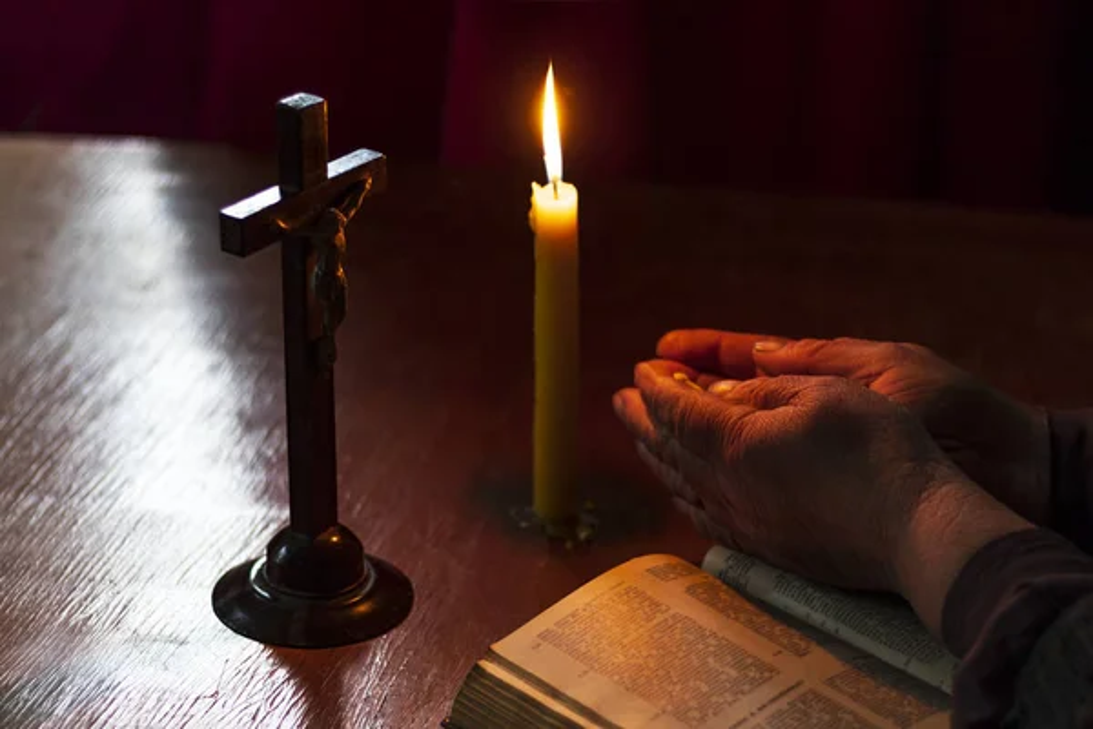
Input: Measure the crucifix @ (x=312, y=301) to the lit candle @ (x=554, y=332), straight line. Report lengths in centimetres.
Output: 16.3 centimeters.
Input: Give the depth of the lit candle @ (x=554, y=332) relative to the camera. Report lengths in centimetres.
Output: 119.2 centimeters.
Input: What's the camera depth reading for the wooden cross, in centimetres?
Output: 106.9 centimeters.
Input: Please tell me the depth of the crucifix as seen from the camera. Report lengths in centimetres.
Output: 107.0 centimeters.
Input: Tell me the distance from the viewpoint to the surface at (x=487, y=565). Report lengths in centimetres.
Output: 117.0 centimeters.
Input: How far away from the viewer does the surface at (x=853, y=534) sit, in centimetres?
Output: 110.3 centimeters.
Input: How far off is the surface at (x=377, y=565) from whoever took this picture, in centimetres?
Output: 115.5 centimeters.
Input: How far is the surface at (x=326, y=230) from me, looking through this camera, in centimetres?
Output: 106.2 centimeters.
